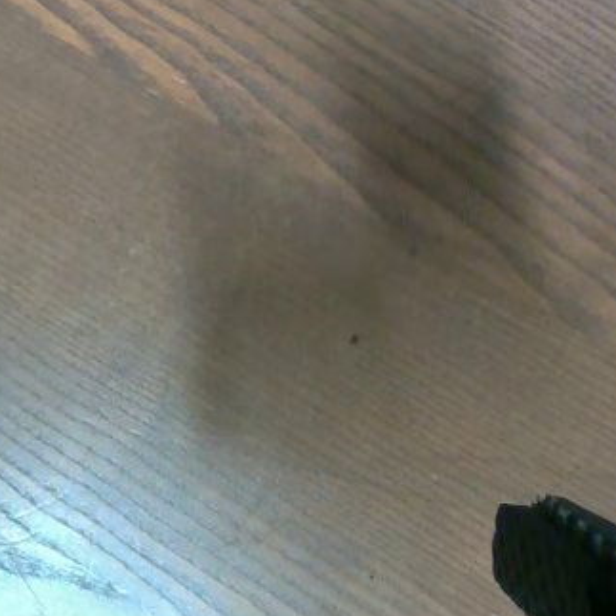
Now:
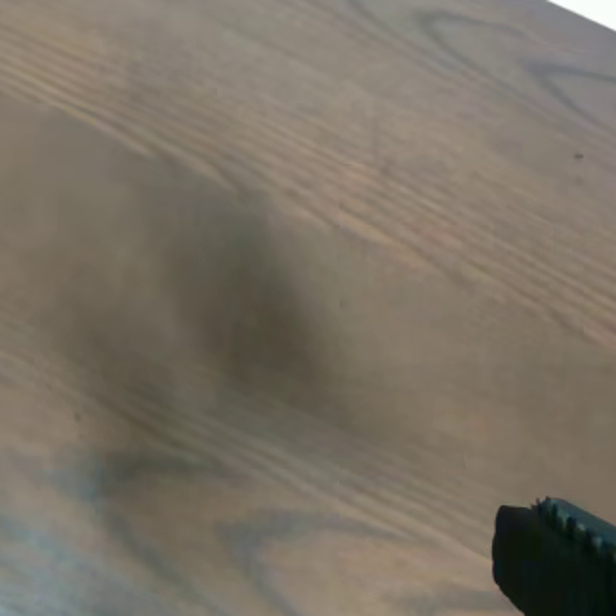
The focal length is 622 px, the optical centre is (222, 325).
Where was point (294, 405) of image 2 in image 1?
[235, 499]
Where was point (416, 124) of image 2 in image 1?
[575, 13]
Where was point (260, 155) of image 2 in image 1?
[273, 57]
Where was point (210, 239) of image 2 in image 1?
[157, 205]
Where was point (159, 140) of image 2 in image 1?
[106, 20]
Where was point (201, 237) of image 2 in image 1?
[142, 201]
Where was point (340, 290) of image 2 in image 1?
[357, 315]
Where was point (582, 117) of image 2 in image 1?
out of view
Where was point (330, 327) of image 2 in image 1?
[325, 376]
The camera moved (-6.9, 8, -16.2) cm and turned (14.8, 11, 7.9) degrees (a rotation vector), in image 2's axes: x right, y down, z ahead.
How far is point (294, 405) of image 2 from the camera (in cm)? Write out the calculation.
Same point in image 1: (235, 499)
Lens distortion: small
With the camera's turn undone = (235, 499) rotated by (-14.8, -11, -7.9) degrees = (148, 698)
Disparity in y = 698 - 405 = 293 px
Pixels from centre = 698 - 325 = 373 px
Depth = (focal length · move down - pixels from centre · move ahead) / disparity = (622 · 8 - 373 · (-16.2)) / 293 = (4976 - (-6042.6)) / 293 = 11018.6 / 293 = 37.6 cm
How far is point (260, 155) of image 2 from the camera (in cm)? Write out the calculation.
Same point in image 1: (273, 57)
Lens distortion: small
With the camera's turn undone = (273, 57) rotated by (-14.8, -11, -7.9) degrees = (129, 235)
Disparity in x = 129 - 260 = -131 px
Pixels from centre = 129 - 222 = -93 px
Depth = (focal length · move right - pixels from centre · move ahead) / disparity = (622 · (-6.9) - (-93) · (-16.2)) / (-131) = (-4291.8 - 1506.6) / (-131) = -5798.4 / (-131) = 44.3 cm
